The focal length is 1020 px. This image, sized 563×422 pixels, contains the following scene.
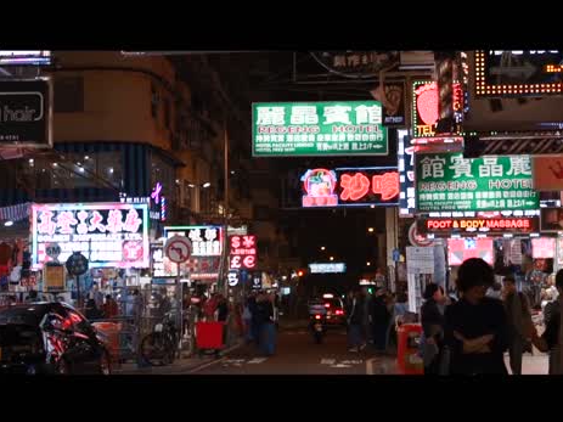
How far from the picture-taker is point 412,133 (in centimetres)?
1720

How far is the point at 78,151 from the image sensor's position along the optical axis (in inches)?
1644

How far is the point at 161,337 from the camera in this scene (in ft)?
77.0

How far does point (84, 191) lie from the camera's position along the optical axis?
41.7 meters

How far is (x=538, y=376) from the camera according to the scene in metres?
6.25

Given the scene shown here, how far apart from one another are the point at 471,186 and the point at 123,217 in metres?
11.4

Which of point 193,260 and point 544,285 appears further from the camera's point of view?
point 193,260

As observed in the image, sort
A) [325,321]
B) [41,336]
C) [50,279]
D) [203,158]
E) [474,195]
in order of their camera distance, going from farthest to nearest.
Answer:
[203,158], [325,321], [50,279], [474,195], [41,336]

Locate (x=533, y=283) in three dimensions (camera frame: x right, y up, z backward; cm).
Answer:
(646, -187, -2616)

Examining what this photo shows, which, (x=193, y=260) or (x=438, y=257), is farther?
(x=193, y=260)

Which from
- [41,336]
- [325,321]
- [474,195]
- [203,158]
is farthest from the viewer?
[203,158]

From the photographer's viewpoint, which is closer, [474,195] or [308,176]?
[474,195]

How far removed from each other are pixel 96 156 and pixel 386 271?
1842 cm

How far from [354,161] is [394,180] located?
18956mm

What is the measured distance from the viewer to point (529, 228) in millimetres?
20109

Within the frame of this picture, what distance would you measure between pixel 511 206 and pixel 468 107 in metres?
9.25

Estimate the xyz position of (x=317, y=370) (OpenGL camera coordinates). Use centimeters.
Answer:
(77, -335, -2141)

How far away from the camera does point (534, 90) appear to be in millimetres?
10285

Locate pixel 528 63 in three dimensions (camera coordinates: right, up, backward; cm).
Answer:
(247, 147, -1019)

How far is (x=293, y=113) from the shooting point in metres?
20.9

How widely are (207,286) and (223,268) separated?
39.0 ft

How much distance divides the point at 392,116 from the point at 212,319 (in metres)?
13.9

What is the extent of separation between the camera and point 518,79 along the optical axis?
10.3 m
